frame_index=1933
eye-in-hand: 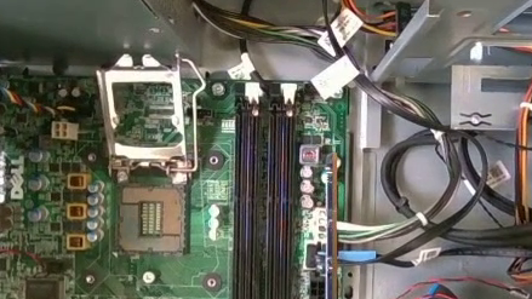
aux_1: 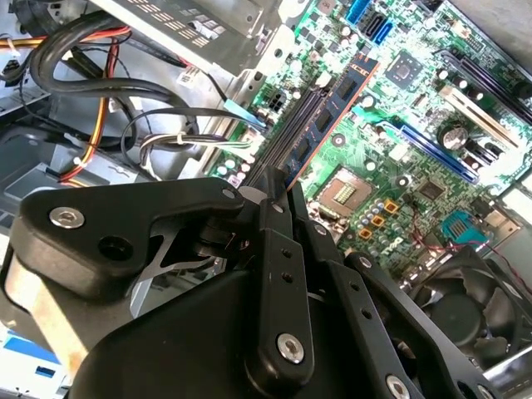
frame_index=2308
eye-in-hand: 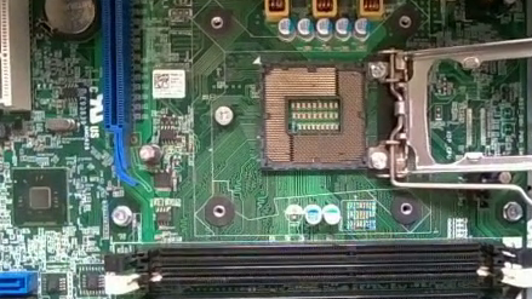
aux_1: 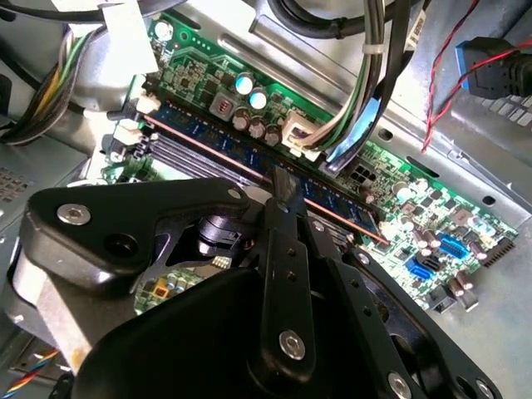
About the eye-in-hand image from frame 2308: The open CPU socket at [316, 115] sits 0.191 m from the camera.
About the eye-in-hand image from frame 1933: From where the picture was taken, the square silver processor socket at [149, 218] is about 0.293 m away.
